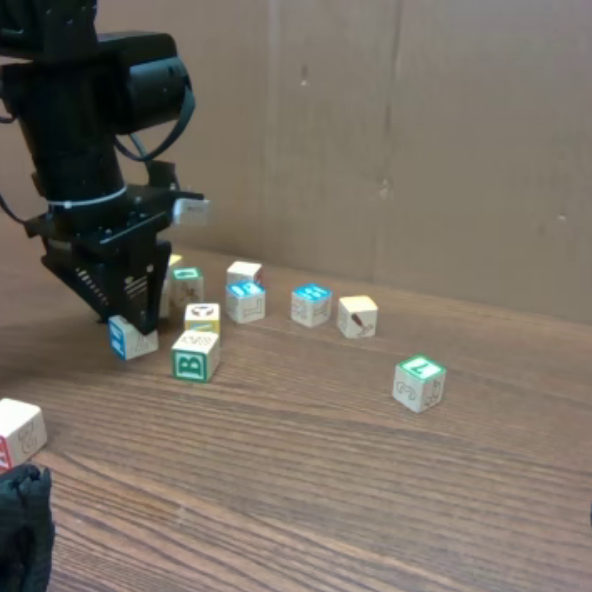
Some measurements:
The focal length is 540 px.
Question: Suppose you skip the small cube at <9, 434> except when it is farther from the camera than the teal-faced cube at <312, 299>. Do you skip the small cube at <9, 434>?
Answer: yes

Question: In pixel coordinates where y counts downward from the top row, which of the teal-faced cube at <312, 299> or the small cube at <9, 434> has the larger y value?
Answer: the small cube

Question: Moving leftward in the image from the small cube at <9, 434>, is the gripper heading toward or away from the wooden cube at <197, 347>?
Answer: away from

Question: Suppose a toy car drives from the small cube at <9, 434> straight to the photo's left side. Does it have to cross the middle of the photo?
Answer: no

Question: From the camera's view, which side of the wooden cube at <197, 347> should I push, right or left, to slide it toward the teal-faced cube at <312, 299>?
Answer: left

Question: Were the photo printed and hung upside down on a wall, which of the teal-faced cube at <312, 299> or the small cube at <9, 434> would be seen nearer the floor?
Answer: the teal-faced cube

